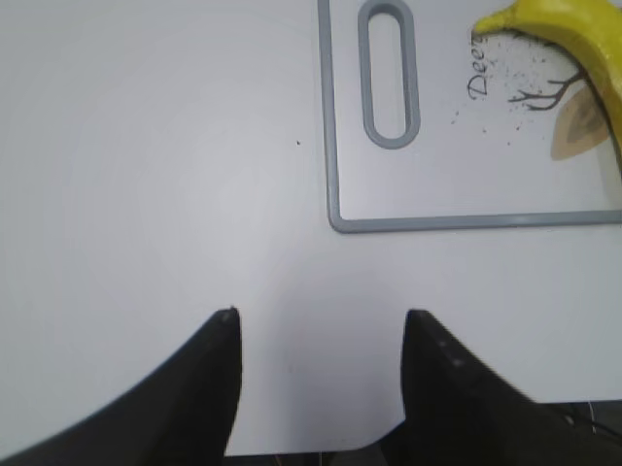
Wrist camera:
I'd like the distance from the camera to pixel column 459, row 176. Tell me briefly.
In camera coordinates, pixel column 459, row 176 has a depth of 33.1 cm.
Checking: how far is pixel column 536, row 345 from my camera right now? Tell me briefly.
From the lens, pixel column 536, row 345 is about 32.2 cm away.
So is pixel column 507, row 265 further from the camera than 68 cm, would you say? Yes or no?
No
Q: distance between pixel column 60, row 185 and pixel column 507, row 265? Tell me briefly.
distance from pixel column 60, row 185 to pixel column 507, row 265 is roughly 31.4 cm
